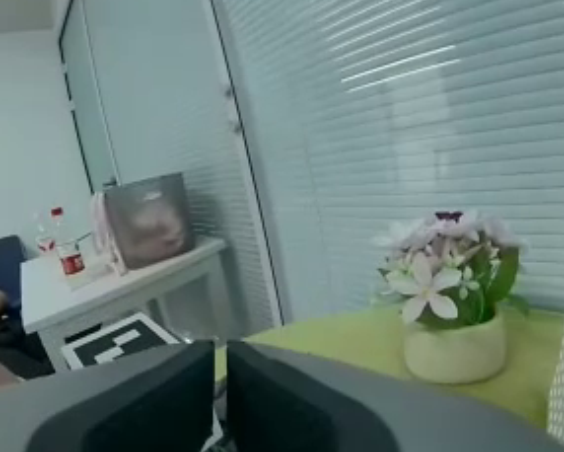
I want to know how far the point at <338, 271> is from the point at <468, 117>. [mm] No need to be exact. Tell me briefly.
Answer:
About 404mm apart.
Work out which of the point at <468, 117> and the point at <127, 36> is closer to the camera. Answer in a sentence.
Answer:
Pretty sure it's the point at <468, 117>.
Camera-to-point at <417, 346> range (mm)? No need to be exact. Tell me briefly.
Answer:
Roughly 346mm.
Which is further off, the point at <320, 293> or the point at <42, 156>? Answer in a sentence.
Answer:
The point at <42, 156>, it's more distant.
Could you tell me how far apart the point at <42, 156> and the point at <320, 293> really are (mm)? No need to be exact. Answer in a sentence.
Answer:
The distance is about 2199mm.
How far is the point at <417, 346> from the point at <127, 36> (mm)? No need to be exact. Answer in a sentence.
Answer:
I get 1278mm.
